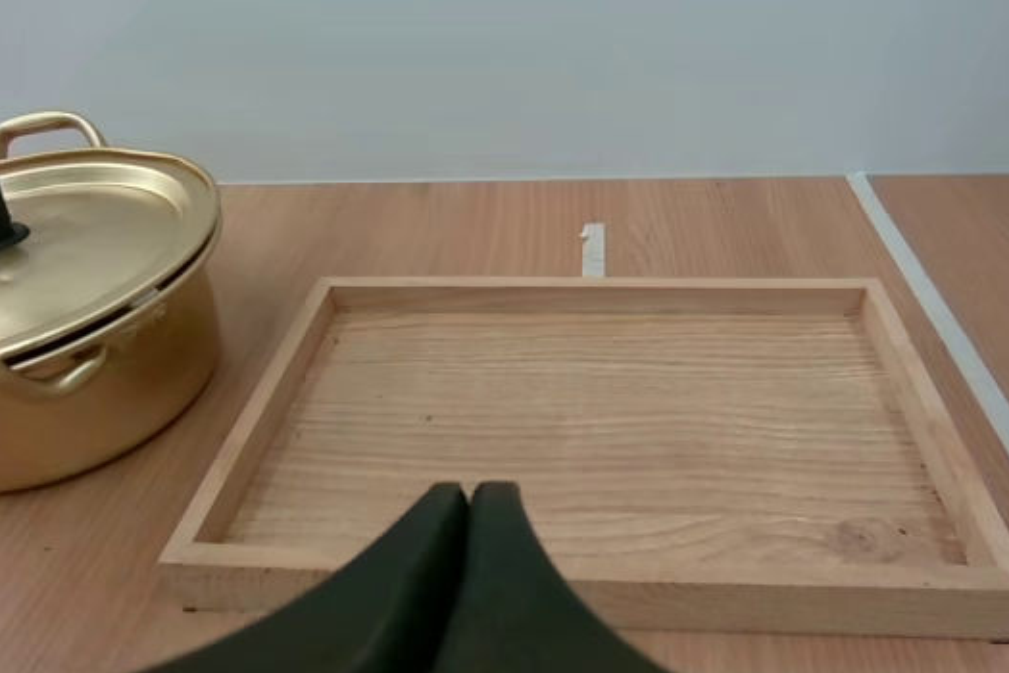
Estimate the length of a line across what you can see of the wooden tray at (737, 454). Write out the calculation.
Physical span ≈ 26.0 cm
Opposite edges: (227, 439), (970, 459)
Apparent span = √((970 - 227)² + (459 - 439)²) = 743 px
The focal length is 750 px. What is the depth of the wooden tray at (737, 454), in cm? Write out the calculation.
Depth = focal length × physical span / apparent span = 750 × 26.0 / 743 = 26.2 cm
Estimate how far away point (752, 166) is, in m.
0.470
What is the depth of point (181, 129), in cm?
47.4
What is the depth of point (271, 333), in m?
0.360
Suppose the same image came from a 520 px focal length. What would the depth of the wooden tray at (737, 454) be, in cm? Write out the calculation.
Depth = focal length × physical span / apparent span = 520 × 26.0 / 743 = 18.2 cm
